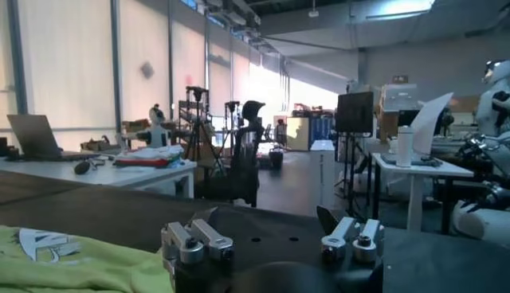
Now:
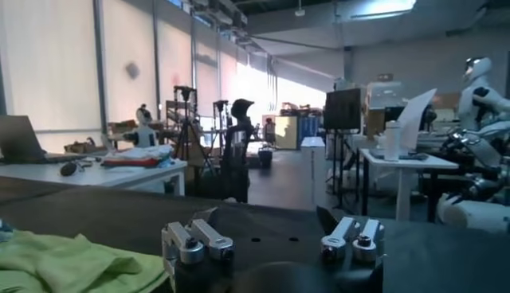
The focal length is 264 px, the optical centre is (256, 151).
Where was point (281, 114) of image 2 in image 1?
[293, 115]
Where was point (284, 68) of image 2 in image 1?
[296, 68]
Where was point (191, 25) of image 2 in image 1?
[205, 25]
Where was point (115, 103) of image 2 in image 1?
[129, 102]
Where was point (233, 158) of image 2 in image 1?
[243, 159]
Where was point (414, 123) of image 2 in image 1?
[429, 128]
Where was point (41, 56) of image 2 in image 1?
[60, 56]
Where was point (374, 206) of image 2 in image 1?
[385, 211]
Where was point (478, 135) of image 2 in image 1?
[497, 141]
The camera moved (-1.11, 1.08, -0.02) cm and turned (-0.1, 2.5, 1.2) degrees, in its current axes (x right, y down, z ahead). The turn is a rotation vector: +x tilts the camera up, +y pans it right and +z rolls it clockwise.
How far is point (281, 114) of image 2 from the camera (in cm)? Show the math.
In image 1: (293, 115)
Lens distortion: small
Without the rotation = (293, 115) rotated by (0.1, -2.5, -1.2) degrees = (281, 114)
Parallax in x = 281 - 281 = 0 px, too small to triangulate
Estimated depth: about 691.4 cm
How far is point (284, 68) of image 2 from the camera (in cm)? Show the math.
In image 1: (296, 68)
Lens distortion: small
Without the rotation = (296, 68) rotated by (0.1, -2.5, -1.2) degrees = (283, 67)
Parallax in x = 283 - 284 = -1 px, too small to triangulate
Estimated depth: about 714.8 cm
